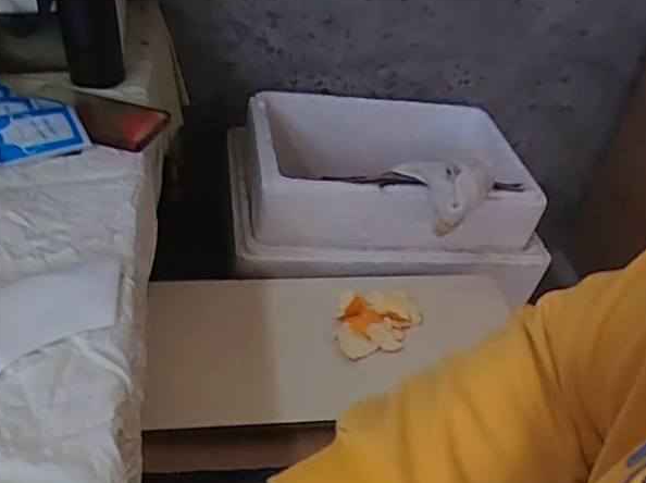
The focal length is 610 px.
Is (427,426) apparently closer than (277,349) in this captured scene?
Yes

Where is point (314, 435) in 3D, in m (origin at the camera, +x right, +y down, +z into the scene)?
(-0.009, 0.212, 0.671)

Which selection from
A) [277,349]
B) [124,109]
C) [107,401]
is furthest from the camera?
[277,349]

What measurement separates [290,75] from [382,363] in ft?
1.679

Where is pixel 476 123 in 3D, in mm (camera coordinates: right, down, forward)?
(268, -205, 1072)

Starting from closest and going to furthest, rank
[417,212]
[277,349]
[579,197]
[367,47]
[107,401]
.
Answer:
[107,401]
[277,349]
[417,212]
[367,47]
[579,197]

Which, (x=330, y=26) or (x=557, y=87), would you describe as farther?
(x=557, y=87)

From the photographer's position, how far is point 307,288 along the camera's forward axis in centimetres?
82.9

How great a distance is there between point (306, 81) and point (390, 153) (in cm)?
21.9

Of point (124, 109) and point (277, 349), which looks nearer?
point (124, 109)

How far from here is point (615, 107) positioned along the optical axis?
3.819 ft

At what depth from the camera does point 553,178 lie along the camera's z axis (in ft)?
4.090

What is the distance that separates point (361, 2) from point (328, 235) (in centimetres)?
36.5

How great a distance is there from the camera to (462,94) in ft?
3.605

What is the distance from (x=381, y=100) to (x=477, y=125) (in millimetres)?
187

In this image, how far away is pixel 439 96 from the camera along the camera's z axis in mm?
1108

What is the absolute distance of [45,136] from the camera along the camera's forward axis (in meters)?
0.607

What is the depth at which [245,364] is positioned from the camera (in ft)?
2.496

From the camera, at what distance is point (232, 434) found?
66.3cm

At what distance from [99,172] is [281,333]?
0.305 m

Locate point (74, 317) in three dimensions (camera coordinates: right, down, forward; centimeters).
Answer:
(-18.5, 5.6, 45.7)

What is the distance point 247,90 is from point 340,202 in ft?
0.935

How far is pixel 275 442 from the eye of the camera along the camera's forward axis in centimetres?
66.5
